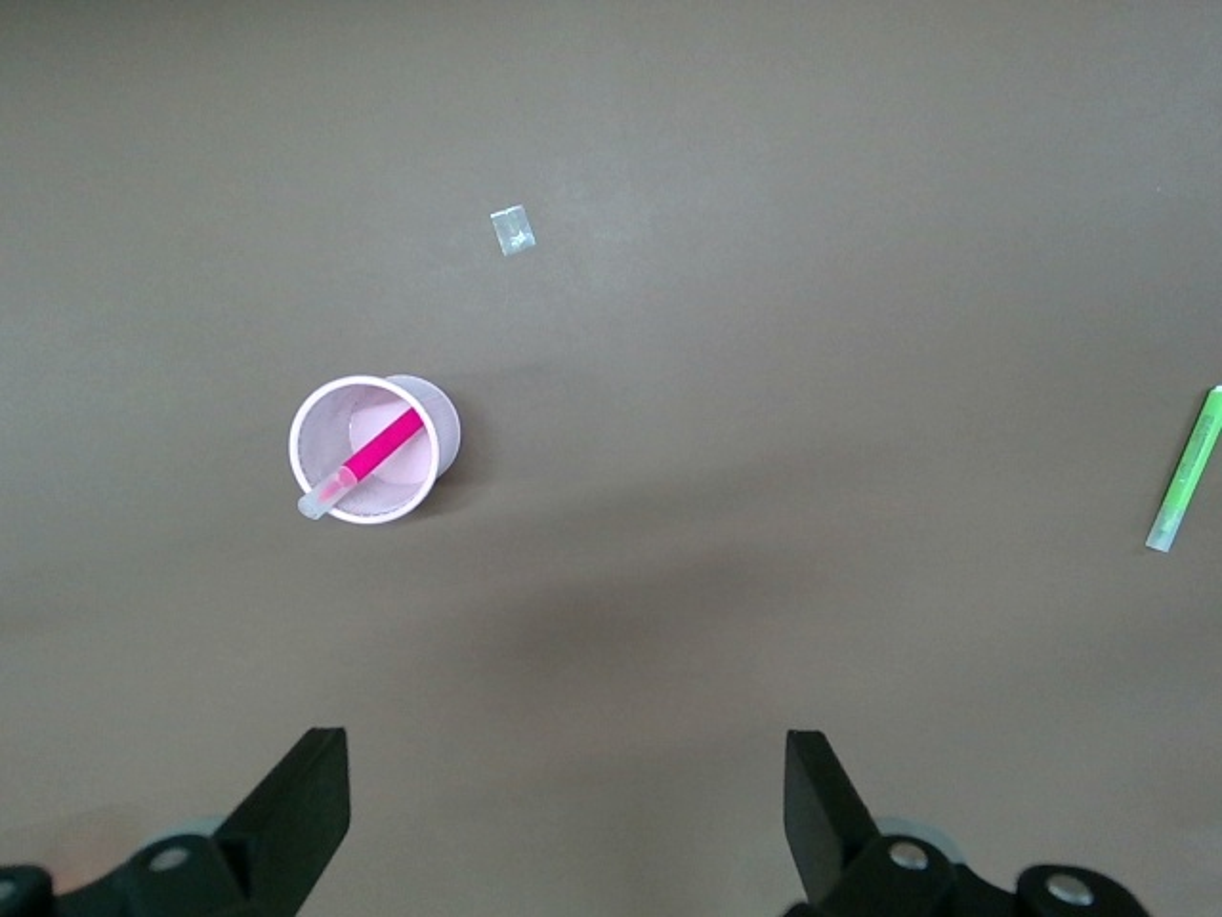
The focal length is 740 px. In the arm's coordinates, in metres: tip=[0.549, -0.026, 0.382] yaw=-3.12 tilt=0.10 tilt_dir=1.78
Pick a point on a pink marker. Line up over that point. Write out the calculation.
Pink marker: at (337, 486)
Going straight down, the gripper lands at: (593, 456)
Error right in the image: about -0.153 m
Error up in the image: about 0.002 m
Image right, in the arm's axes = (cos(yaw), sin(yaw)) = (cos(-3.12), sin(-3.12)) = (-1.000, -0.022)
Image up, in the arm's axes = (-sin(yaw), cos(yaw)) = (0.022, -1.000)
Move = error right * image right + error up * image up = -0.153 * (-1.000, -0.022) + 0.002 * (0.022, -1.000) = (0.153, 0.001) m
Target = tip + move = (0.549, -0.026) + (0.153, 0.001) = (0.702, -0.025) m
Length of the move = sqrt(0.153^2 + 0.001^2) = 0.153 m
Lined up already (within 0.02 m)? 0.153 >= 0.02, so no
